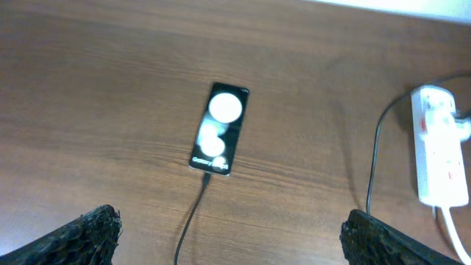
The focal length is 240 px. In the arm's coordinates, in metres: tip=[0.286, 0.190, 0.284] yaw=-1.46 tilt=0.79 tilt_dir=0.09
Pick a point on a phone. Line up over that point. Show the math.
Phone: pixel (211, 158)
Going straight down, the gripper lands at: (229, 221)
Offset right in the image ~ -0.032 m
Offset up in the image ~ 0.099 m
Image right, in the arm's axes = (cos(yaw), sin(yaw)) = (cos(-1.46), sin(-1.46)) = (0.111, -0.994)
Image up, in the arm's axes = (-sin(yaw), cos(yaw)) = (0.994, 0.111)
Move = offset right * image right + offset up * image up = -0.032 * (0.111, -0.994) + 0.099 * (0.994, 0.111) = (0.095, 0.043) m
Goal = tip + move = (0.286, 0.190) + (0.095, 0.043) = (0.381, 0.233) m
Distance to move = sqrt(0.095**2 + 0.043**2) = 0.104 m
Lined up to begin with (within 0.02 m)? 0.104 >= 0.02, so no
